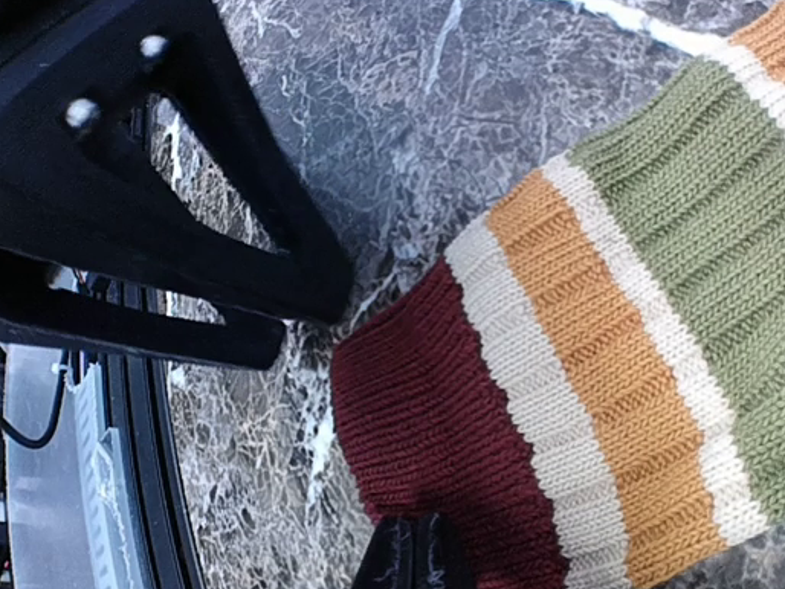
For the jaws to reach the bundled striped sock, they need to travel 0.038 meters to the right, 0.045 meters up and 0.000 meters forward.
